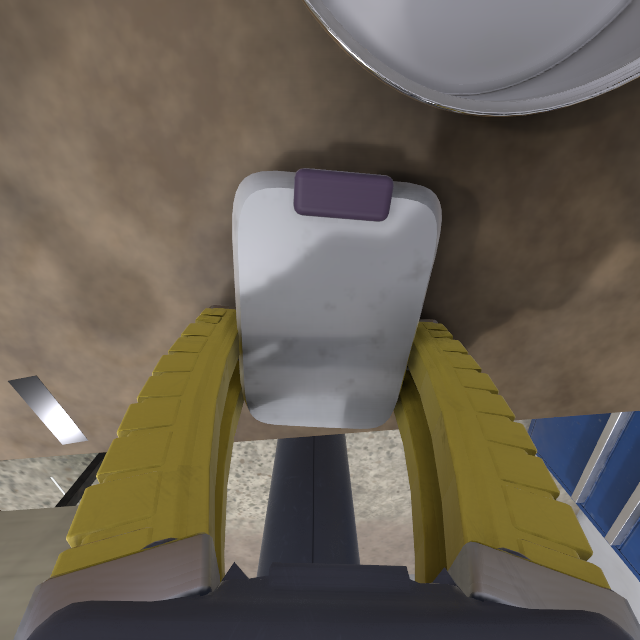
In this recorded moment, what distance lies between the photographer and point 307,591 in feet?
0.148

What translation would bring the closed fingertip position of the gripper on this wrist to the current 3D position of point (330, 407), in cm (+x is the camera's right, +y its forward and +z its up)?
(0.4, -1.6, -2.3)

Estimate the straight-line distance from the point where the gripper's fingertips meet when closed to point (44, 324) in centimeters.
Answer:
15.0

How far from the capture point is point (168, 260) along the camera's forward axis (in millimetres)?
135

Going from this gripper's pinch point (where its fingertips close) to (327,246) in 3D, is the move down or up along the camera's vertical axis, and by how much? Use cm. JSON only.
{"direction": "up", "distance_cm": 4.3}

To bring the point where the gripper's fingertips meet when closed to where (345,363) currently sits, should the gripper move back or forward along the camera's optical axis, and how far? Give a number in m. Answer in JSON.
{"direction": "back", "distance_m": 0.027}

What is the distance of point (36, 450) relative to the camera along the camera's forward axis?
0.191 m

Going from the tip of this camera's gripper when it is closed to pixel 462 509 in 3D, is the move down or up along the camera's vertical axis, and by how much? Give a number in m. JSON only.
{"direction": "down", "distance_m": 0.023}

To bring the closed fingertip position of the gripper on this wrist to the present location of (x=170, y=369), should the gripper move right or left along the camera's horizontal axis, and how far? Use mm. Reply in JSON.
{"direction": "left", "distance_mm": 50}

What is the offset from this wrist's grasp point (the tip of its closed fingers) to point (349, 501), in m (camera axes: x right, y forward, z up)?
(0.048, 0.313, -0.282)

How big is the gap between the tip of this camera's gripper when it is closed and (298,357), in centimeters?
3.0

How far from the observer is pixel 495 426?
0.079 metres

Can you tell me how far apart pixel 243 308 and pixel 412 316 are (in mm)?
66

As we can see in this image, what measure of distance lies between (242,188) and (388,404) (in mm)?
108

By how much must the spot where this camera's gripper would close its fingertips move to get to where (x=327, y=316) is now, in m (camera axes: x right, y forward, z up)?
(0.002, -0.036, 0.019)

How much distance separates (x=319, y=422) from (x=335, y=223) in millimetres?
91

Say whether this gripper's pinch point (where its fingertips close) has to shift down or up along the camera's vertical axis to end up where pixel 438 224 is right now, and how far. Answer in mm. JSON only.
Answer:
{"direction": "up", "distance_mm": 51}

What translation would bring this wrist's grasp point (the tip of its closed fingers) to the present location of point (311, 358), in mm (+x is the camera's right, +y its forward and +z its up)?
(-5, -28, 1)

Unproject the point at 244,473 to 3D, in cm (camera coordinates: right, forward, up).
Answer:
(-41.6, 153.2, -84.7)

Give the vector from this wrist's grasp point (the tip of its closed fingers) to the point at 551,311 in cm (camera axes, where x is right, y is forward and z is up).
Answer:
(12.3, 0.4, 2.2)
